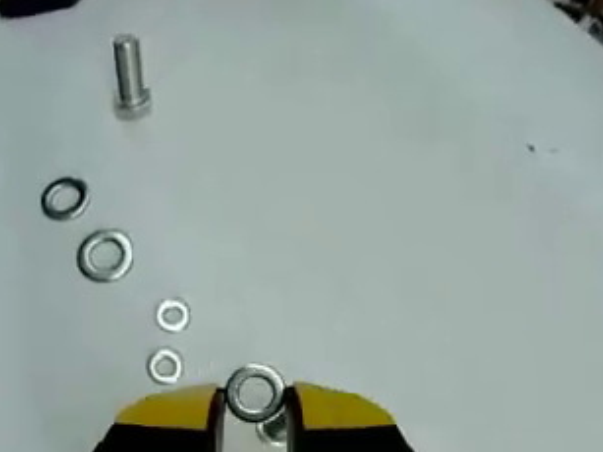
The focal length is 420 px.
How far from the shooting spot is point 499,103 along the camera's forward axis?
432 millimetres

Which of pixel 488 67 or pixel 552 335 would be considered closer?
pixel 552 335

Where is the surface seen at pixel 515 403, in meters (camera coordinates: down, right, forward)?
(0.121, 0.151, 0.239)

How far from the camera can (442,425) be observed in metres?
0.224

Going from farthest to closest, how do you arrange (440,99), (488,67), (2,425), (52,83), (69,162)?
(488,67) > (440,99) > (52,83) > (69,162) > (2,425)

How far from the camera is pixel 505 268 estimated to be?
300 mm

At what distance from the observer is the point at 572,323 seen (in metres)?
0.284

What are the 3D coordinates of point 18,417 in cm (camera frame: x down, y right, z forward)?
(11.0, -14.9, 17.2)

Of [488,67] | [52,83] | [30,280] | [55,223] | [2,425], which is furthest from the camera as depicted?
[488,67]

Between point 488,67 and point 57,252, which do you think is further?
point 488,67

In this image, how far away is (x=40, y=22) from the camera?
36.8 cm

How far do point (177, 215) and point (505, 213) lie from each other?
269mm

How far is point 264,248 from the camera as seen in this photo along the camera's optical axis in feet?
0.875

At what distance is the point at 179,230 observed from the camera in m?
0.260

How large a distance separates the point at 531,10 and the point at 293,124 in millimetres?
722

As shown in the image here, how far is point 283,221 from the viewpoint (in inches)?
11.09

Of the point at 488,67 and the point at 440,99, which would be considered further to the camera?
the point at 488,67

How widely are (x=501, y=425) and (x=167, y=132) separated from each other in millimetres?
323

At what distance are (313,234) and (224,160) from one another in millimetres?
87

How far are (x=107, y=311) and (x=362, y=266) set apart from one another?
6.45 inches

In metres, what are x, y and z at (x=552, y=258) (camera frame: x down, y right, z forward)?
(0.031, 0.223, 0.317)

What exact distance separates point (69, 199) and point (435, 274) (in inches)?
10.24

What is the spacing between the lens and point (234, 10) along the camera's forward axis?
43.1 centimetres
